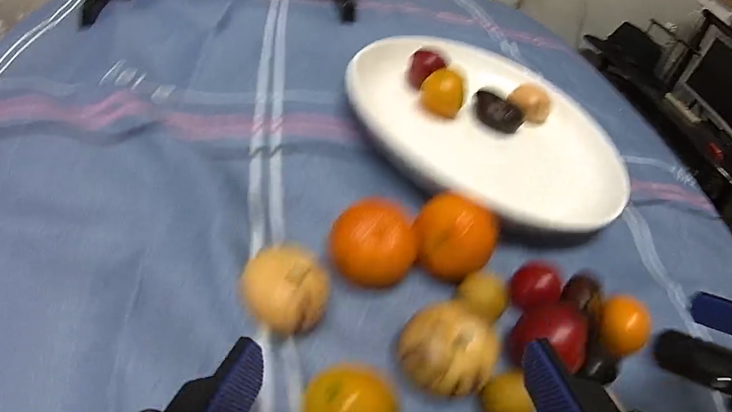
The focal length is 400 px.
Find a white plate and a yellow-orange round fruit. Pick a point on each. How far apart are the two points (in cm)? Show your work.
White plate: pixel (559, 175), depth ≈ 32.8 cm
Yellow-orange round fruit: pixel (371, 242), depth ≈ 19.2 cm
Gap across the image ≈ 16.7 cm
Depth gap = 32.8 - 19.2 = 13.6 cm
Distance = sqrt(gap across the image^2 + depth gap^2) = sqrt(16.7^2 + 13.6^2) = 21.5 cm
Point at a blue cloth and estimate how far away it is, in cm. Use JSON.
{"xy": [68, 216], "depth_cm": 17.4}
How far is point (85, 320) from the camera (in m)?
0.144
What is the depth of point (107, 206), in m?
0.188
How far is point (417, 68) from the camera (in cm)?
33.0
